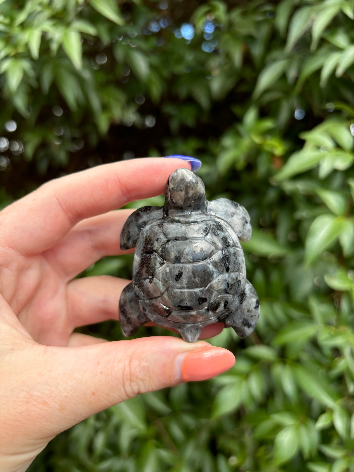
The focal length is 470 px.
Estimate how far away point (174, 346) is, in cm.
15.1
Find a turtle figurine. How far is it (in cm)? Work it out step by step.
Position in the image: (188, 262)
Endpoints: (184, 169), (191, 342)
Span in the image = √((191 − 184)² + (342 − 169)²) = 173 px
Actual span ≈ 6.0 cm
Distance = focal length × actual span / span in the image = 470 × 6.0 / 173 = 16.3 cm
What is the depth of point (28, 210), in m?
0.174
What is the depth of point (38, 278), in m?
0.190
